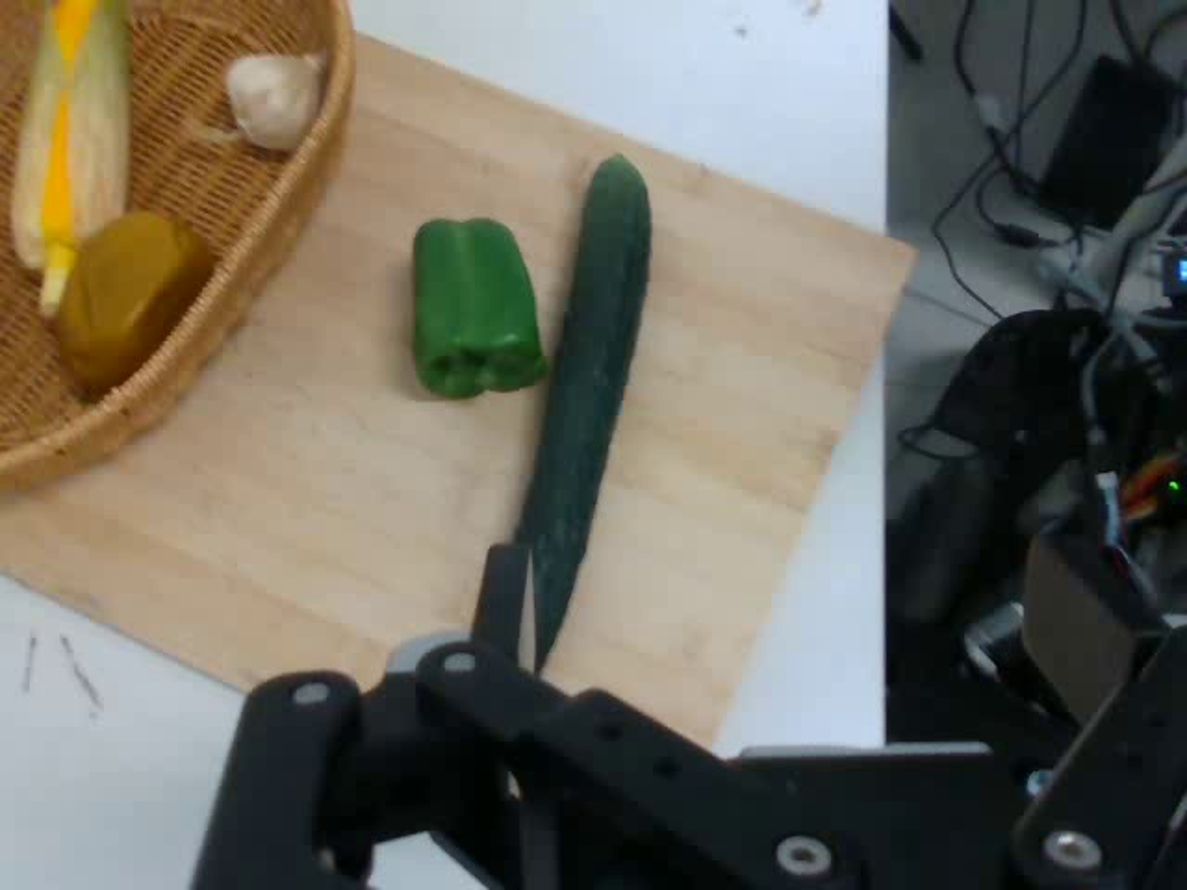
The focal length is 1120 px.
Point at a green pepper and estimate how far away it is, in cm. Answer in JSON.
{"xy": [477, 305], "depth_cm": 53.1}
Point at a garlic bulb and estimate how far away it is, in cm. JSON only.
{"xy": [275, 93], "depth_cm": 58.4}
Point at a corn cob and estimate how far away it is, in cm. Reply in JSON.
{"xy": [65, 132], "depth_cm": 57.3}
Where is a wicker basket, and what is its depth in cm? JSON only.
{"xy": [247, 262], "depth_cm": 53.1}
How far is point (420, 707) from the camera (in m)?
0.13
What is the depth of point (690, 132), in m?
0.64
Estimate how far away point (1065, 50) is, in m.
1.71
